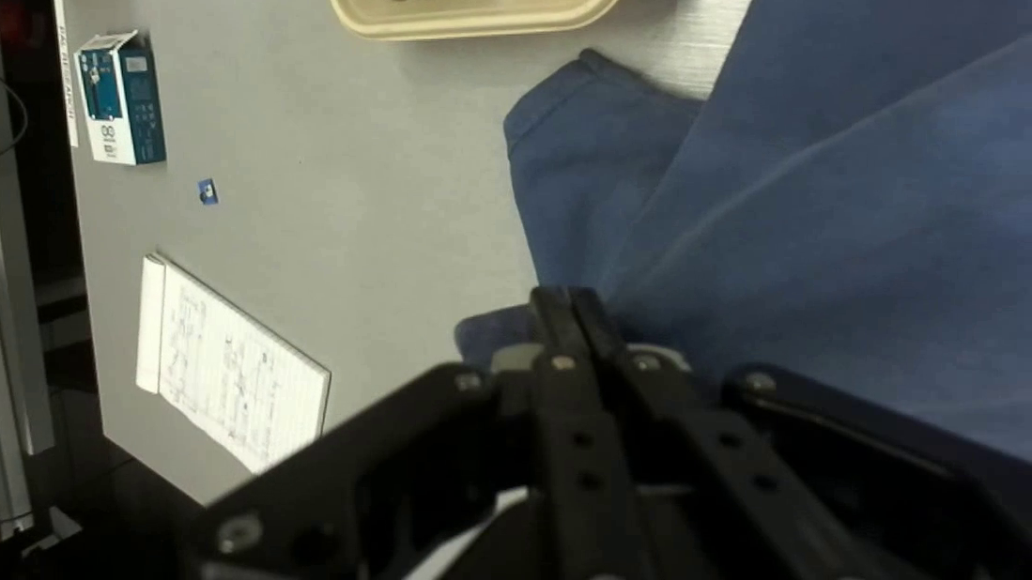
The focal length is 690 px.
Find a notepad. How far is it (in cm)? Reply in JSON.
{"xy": [234, 364], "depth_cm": 53.1}
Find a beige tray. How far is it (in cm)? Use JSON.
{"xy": [478, 24], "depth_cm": 28.4}
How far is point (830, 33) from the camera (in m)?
0.233
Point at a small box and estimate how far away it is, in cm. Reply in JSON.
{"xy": [123, 102], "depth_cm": 50.2}
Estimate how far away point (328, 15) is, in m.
0.402
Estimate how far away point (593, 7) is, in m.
0.254
